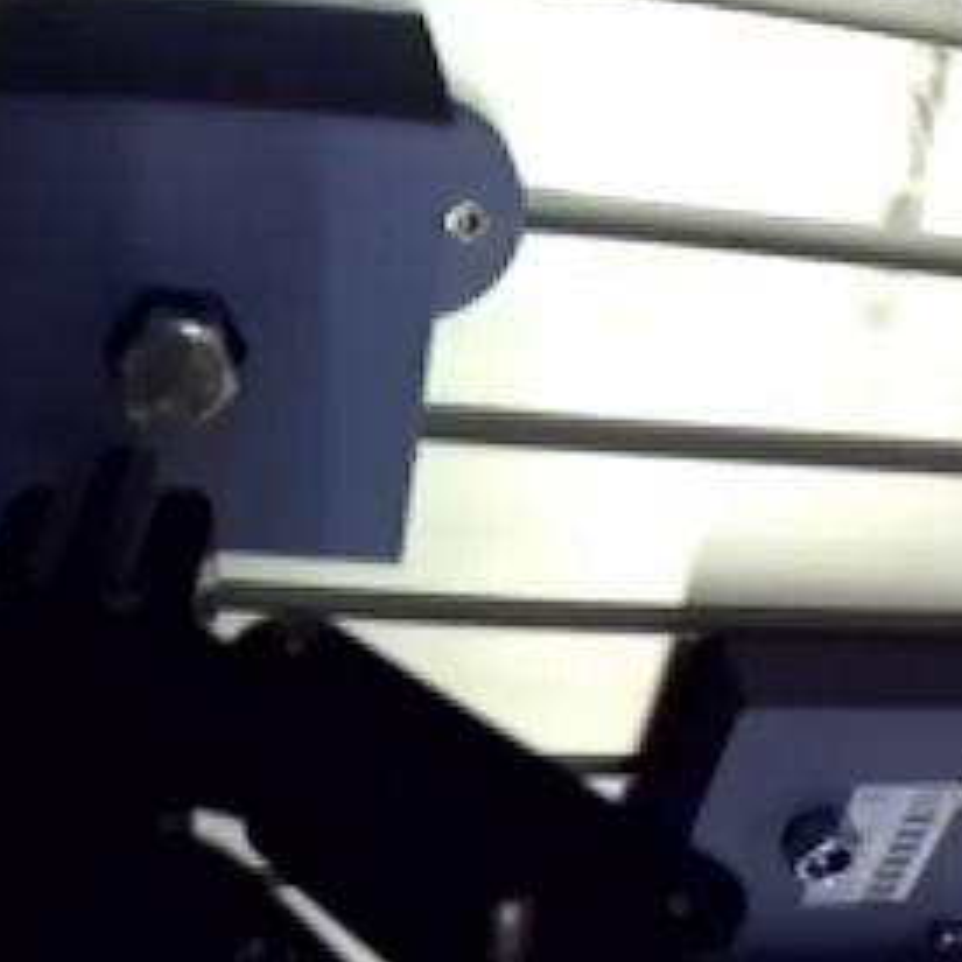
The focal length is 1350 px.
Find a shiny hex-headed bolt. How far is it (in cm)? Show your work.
Pixel: (173, 337)
Opposite edges: (110, 362), (243, 362)
Apparent span = 243 - 110 = 133 px
True span ~ 1.9 cm
Distance = focal length * true span / apparent span = 1350 * 1.9 / 133 = 19.3 cm
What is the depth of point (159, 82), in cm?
18.9
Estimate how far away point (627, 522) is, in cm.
29.9
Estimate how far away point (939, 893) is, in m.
0.361
